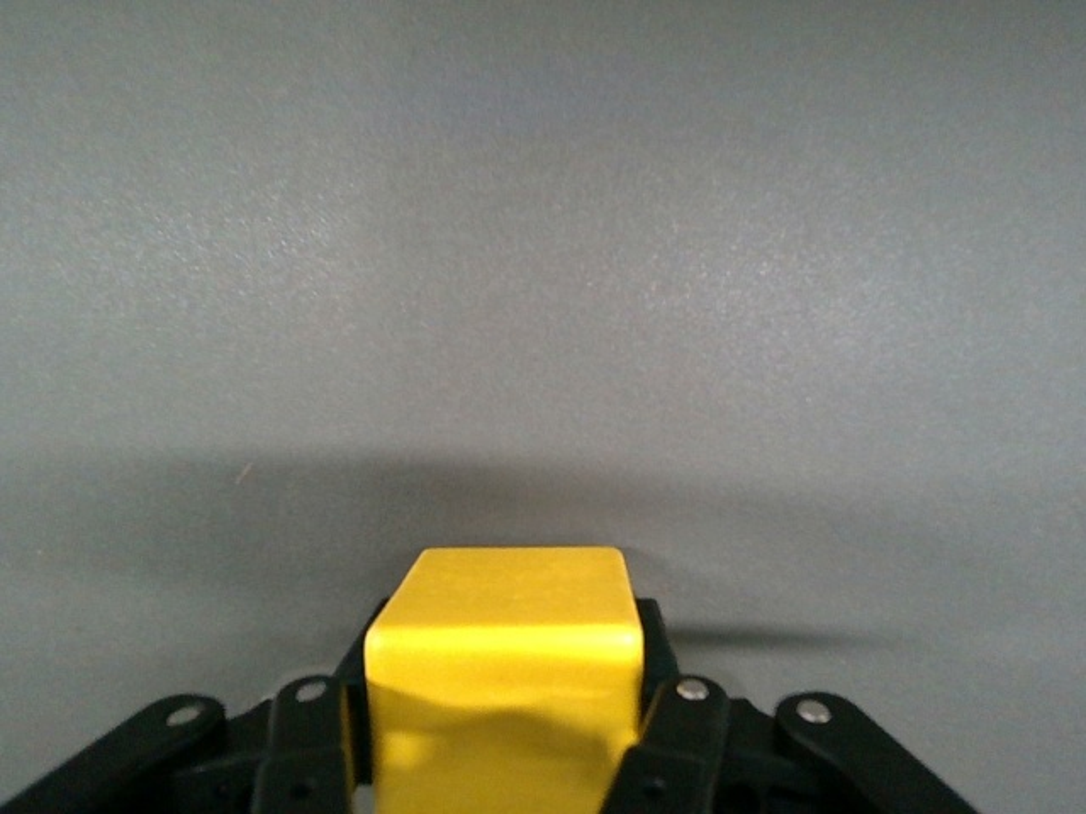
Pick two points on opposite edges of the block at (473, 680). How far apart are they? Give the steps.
Physical size ≈ 4.7 cm
Opposite edges: (367, 680), (642, 680)
Size in the image = 642 − 367 = 275 px
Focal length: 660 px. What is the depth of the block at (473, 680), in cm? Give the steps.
Depth = focal length × physical size ÷ size in the image = 660 × 4.7 ÷ 275 = 11.3 cm
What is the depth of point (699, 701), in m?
0.111
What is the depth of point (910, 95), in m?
0.159
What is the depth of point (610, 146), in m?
0.162
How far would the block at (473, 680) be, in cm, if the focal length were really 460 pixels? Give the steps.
Depth = focal length × physical size ÷ size in the image = 460 × 4.7 ÷ 275 = 7.9 cm
